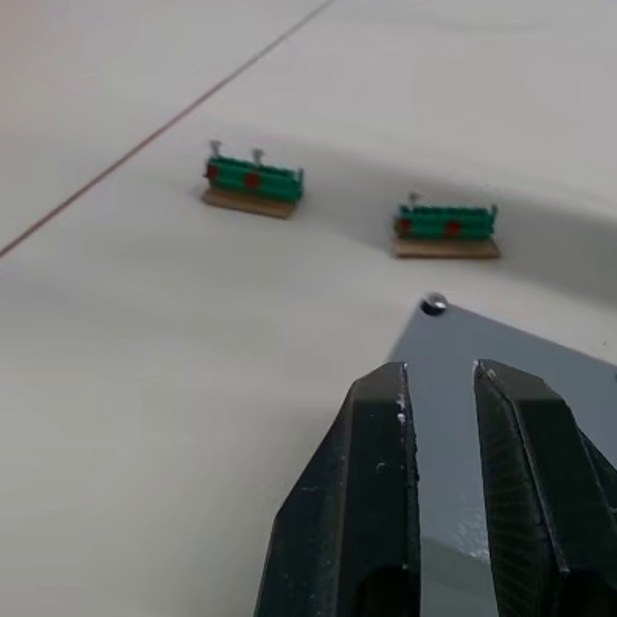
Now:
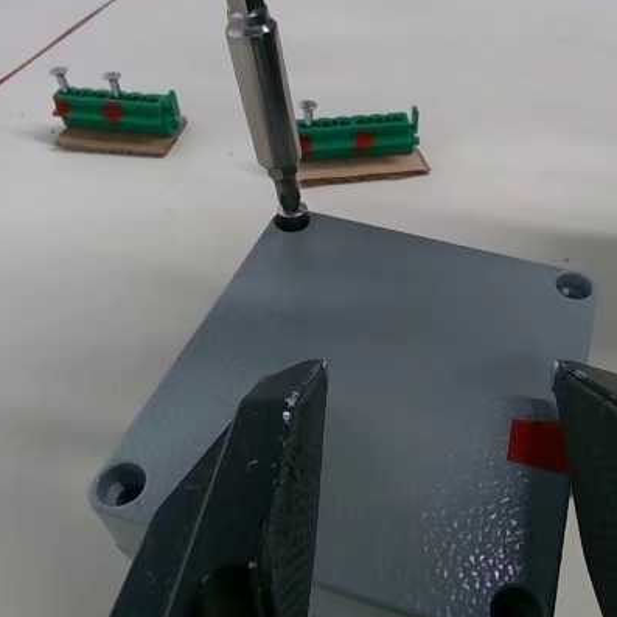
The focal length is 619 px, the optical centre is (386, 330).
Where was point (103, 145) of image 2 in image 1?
[240, 205]
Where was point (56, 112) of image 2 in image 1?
[206, 175]
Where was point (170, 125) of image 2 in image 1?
[295, 194]
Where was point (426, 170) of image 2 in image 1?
[498, 255]
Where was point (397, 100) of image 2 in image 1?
[475, 191]
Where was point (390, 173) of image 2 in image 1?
[470, 255]
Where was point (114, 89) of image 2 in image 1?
[256, 162]
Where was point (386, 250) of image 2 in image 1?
[495, 338]
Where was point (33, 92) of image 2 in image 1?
[178, 150]
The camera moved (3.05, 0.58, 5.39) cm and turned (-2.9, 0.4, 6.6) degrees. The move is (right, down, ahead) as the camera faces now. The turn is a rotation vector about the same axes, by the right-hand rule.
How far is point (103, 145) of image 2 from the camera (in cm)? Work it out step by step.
Same point in image 1: (240, 205)
Lens distortion: small
Corrected for the turn = (240, 205) rotated by (2.9, -0.4, -6.6) degrees = (218, 190)
Shift in x = 218 − 103 = 115 px
Pixels from centre = 218 − 386 = -168 px
Depth = (focal length × move right − pixels from centre × move ahead) ÷ shift = (619 × 3.05 − (-168) × 5.39) ÷ 115 = (1887.95 − (-905.52)) ÷ 115 = 2793.47 ÷ 115 = 24.3 cm
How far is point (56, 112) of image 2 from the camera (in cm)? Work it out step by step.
Same point in image 1: (206, 175)
Lens distortion: small
Corrected for the turn = (206, 175) rotated by (2.9, -0.4, -6.6) degrees = (180, 163)
Shift in x = 180 − 56 = 124 px
Pixels from centre = 180 − 386 = -206 px
Depth = (focal length × move right − pixels from centre × move ahead) ÷ shift = (619 × 3.05 − (-206) × 5.39) ÷ 124 = (1887.95 − (-1110.34)) ÷ 124 = 2998.29 ÷ 124 = 24.2 cm
